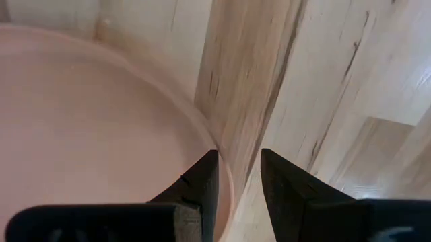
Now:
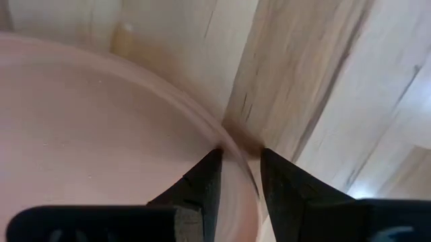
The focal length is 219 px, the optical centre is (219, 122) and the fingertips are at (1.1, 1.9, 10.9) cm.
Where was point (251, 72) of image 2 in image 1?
[215, 54]
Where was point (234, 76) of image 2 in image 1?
[200, 58]
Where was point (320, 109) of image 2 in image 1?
[278, 84]
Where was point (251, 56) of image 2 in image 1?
[213, 40]
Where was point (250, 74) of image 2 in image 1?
[214, 55]
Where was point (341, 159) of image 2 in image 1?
[303, 132]
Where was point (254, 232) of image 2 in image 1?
[227, 207]
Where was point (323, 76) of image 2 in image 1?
[277, 55]
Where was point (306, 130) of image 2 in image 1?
[269, 105]
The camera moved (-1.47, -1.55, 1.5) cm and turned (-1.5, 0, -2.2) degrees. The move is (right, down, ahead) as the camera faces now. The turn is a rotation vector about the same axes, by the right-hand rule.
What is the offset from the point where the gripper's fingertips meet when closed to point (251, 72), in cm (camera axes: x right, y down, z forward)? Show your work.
Match in image 1: (215, 54)
Lens distortion: small
With the camera's turn undone = (215, 54) rotated by (1.5, 0, 2.2) degrees = (218, 48)
Shift in x = 218 − 251 = -33 px
Pixels from centre = 218 − 219 = -1 px
Depth = (focal length × move right − pixels from centre × move ahead) ÷ shift = (219 × (-1.47) − (-1) × 1.5) ÷ (-33) = (-321.93 − (-1.5)) ÷ (-33) = -320.43 ÷ (-33) = 9.7 cm
Right of the camera = (x − centre x) × depth ÷ focal length = (251 − 219) × 9.7 ÷ 219 = 1.4 cm
Down from the camera = (y − centre y) × depth ÷ focal length = (72 − 122) × 9.7 ÷ 219 = -2.2 cm
From the fingertips = (right, down, depth) − fingertips = (1.4, -2.2, 9.7) − (1.1, 1.9, 10.9) = (0.3, -4.1, -1.2) cm
Is that point where the fingertips would close? no
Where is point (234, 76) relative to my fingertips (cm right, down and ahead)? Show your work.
Match in image 1: (200, 58)
Lens distortion: small
With the camera's turn undone = (200, 58) rotated by (1.5, 0, 2.2) degrees = (202, 51)
Shift in x = 202 − 234 = -32 px
Pixels from centre = 202 − 219 = -17 px
Depth = (focal length × move right − pixels from centre × move ahead) ÷ shift = (219 × (-1.47) − (-17) × 1.5) ÷ (-32) = (-321.93 − (-25.5)) ÷ (-32) = -296.43 ÷ (-32) = 9.3 cm
Right of the camera = (x − centre x) × depth ÷ focal length = (234 − 219) × 9.3 ÷ 219 = 0.6 cm
Down from the camera = (y − centre y) × depth ÷ focal length = (76 − 122) × 9.3 ÷ 219 = -2.0 cm
From the fingertips = (right, down, depth) − fingertips = (0.6, -2.0, 9.3) − (1.1, 1.9, 10.9) = (-0.5, -3.9, -1.6) cm
Is that point where the fingertips would close? no
